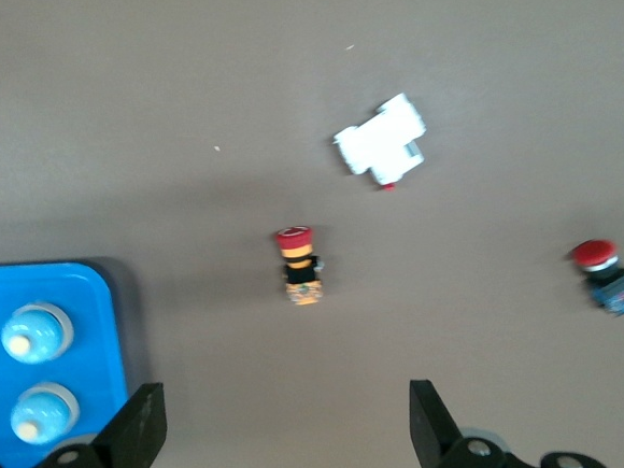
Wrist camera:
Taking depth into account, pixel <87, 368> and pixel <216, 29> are 397 millimeters apart.
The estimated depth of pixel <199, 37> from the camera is 409 millimeters.
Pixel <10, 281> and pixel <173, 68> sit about 292 millimeters from each other.
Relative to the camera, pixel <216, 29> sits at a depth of 408 millimeters.
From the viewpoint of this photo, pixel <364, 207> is 443 millimeters away.
